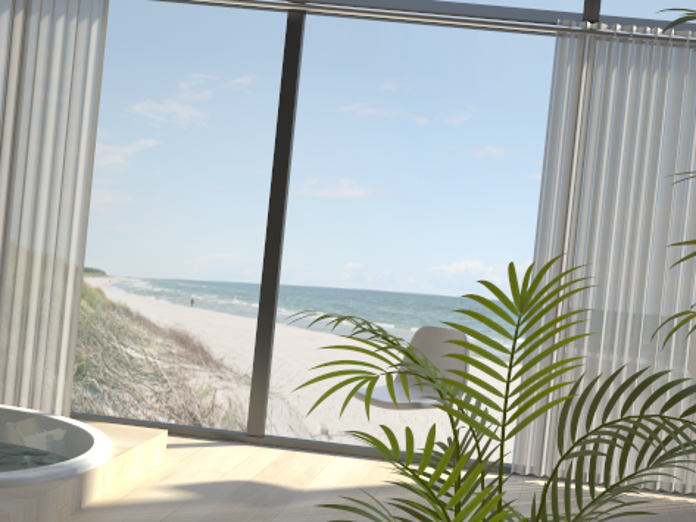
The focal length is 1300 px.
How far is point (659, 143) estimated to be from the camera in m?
5.72

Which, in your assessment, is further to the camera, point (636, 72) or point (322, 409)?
point (322, 409)

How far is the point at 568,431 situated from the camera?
590 cm

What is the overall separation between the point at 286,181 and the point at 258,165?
33.4 ft

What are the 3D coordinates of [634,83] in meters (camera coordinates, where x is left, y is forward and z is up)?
(-1.29, 5.77, 0.80)

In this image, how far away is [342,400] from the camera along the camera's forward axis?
16.5 metres

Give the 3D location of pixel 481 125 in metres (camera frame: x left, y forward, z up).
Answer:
(-1.68, 16.22, 1.70)

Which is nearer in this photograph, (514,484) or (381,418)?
(514,484)

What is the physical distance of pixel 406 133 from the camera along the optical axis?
53.6ft

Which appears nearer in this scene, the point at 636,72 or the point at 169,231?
the point at 636,72

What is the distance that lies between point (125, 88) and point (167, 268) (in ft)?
7.29

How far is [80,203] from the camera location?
625 cm

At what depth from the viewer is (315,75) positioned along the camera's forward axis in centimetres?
1630

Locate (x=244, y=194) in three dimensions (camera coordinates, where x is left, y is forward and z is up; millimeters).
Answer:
(1264, 16289, 823)

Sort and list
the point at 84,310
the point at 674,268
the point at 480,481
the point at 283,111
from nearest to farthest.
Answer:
the point at 480,481 → the point at 674,268 → the point at 283,111 → the point at 84,310

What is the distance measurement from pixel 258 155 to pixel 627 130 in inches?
424

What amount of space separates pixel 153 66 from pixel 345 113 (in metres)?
2.39

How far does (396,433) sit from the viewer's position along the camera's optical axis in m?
16.5

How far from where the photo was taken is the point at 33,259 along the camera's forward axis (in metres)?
6.24

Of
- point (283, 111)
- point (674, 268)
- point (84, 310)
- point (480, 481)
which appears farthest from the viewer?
point (84, 310)

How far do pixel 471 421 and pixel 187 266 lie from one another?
14.2 meters

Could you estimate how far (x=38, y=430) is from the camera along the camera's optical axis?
565cm

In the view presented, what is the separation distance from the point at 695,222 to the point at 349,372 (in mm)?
3528
